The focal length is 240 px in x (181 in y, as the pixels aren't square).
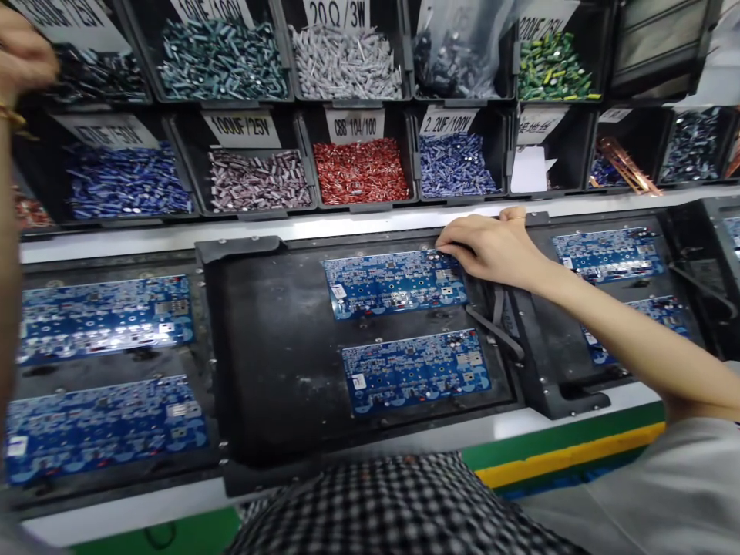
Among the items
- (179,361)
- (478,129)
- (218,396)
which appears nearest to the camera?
(218,396)

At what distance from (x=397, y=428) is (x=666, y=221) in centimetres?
52.5

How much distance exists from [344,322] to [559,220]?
0.329 meters

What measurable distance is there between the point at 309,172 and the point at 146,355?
305mm

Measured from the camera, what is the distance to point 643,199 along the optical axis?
0.318 meters

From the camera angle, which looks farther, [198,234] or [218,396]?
[198,234]

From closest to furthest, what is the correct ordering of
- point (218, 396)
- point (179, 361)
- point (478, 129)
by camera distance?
point (218, 396)
point (179, 361)
point (478, 129)

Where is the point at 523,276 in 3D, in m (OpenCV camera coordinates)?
(0.145, -0.002, 0.218)

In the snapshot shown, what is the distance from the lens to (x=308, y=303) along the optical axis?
281mm

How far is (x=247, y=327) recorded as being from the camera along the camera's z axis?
274 millimetres

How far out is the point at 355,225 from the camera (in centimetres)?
29.5

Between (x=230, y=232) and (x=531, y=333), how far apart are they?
14.16 inches

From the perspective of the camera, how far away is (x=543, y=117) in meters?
0.295

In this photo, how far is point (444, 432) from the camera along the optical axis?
26.5 cm

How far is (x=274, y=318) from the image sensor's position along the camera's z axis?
27.5 cm

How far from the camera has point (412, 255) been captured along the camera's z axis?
29.2cm

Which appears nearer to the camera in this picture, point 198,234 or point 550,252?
point 198,234

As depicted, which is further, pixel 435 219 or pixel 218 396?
pixel 435 219

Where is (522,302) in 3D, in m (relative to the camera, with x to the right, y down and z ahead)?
(0.165, 0.036, 0.248)

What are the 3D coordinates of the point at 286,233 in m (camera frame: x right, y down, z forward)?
(-0.096, -0.067, 0.288)

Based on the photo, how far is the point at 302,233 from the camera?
0.291 metres

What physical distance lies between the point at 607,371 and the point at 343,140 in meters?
0.508

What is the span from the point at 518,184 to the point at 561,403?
364 mm
